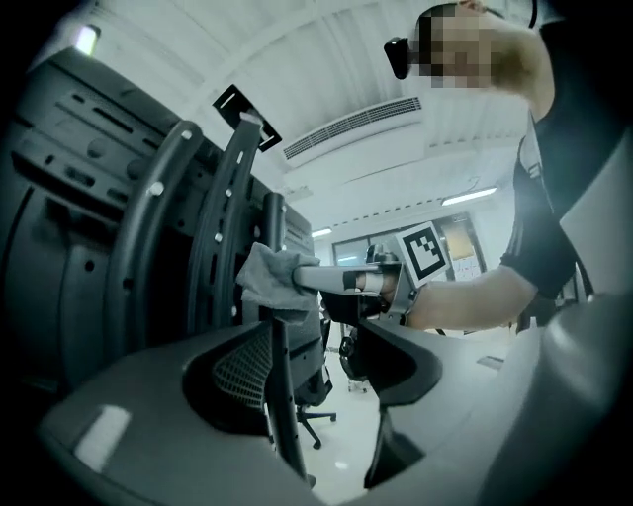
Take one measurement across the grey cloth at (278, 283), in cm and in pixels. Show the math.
Physical size ≈ 10.1 cm
Opposite edges: (240, 271), (316, 295)
Size in pixels = √((316 - 240)² + (295 - 271)²) = 80 px
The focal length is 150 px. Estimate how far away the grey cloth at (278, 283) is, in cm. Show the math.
Depth = focal length × physical size / size in pixels = 150 × 10.1 / 80 = 18.9 cm
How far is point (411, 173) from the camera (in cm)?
205.6
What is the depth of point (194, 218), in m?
0.184
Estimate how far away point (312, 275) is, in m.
0.175
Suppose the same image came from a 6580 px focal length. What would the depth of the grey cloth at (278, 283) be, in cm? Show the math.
Depth = focal length × physical size / size in pixels = 6580 × 10.1 / 80 = 830.7 cm
